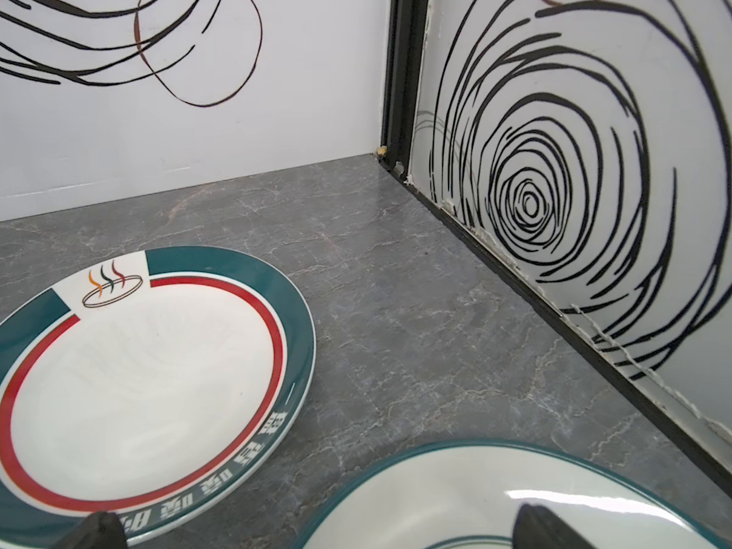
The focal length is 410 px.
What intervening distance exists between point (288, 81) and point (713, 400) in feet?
1.440

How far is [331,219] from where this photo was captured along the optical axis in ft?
1.240

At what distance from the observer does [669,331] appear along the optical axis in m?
0.280

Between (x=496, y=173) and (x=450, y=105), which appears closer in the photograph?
(x=496, y=173)

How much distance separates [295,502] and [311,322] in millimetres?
93

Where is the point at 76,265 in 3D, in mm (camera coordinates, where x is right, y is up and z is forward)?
(-241, 7, 310)

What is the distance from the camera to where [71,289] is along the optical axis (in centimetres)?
25.7

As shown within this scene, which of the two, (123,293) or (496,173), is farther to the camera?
(496,173)

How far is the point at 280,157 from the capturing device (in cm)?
49.1

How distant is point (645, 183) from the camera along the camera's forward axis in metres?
0.281

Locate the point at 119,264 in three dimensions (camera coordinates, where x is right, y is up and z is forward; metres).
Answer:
(-0.181, 0.007, 0.277)

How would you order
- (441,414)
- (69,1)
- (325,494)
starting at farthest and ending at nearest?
(69,1), (441,414), (325,494)

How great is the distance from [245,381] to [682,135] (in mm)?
281

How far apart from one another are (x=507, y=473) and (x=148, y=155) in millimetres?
437

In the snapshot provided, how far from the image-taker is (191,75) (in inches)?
16.08

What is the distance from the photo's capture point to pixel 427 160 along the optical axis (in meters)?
0.509

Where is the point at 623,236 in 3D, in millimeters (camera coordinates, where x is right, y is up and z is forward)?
(171, 23, 299)

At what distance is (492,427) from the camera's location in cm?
22.1

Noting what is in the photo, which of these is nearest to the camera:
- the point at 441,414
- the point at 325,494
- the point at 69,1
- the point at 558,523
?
the point at 558,523

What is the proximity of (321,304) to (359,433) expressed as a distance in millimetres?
100

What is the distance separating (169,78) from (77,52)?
0.269 feet

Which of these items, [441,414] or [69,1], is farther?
[69,1]

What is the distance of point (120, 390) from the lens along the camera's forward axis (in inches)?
8.43
